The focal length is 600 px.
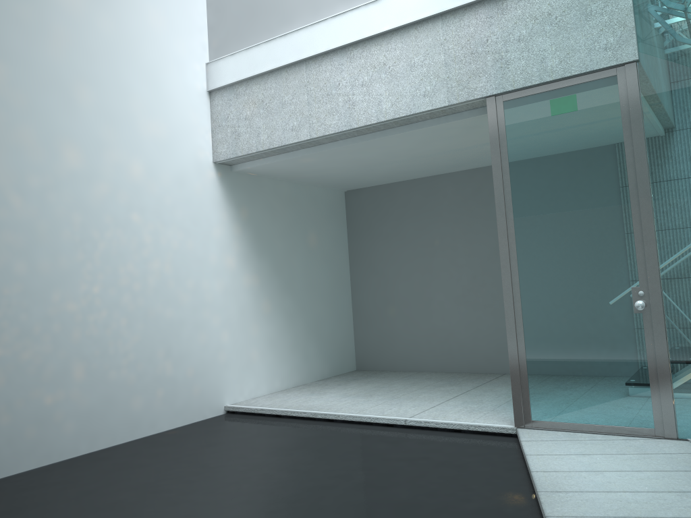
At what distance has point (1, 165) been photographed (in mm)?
3632

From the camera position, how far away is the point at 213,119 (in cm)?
512

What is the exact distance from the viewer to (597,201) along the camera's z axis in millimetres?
3399

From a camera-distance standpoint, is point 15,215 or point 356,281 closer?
point 15,215

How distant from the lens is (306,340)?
593 centimetres

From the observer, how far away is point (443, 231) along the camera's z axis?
607cm

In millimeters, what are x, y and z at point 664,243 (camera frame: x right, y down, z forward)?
(1707, 30, 3202)

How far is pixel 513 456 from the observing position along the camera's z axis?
3228 millimetres

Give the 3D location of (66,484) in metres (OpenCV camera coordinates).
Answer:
(-1.51, 1.34, 3.24)

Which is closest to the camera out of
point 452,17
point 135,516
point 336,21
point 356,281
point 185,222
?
point 135,516

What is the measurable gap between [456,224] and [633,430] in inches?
119

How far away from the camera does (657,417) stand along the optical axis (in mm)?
3192

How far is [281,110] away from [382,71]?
3.07ft

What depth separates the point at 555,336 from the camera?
3504mm

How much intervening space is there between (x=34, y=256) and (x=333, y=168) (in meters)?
2.65

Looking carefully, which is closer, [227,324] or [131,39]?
[131,39]

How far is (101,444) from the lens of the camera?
3.99 m

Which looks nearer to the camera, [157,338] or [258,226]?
[157,338]

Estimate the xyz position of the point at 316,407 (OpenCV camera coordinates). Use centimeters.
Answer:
(-23, 131, 462)

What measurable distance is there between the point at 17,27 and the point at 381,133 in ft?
8.21

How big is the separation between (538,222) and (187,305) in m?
2.73

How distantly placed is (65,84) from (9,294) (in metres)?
1.45

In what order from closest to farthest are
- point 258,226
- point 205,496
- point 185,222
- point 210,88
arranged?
point 205,496
point 185,222
point 210,88
point 258,226
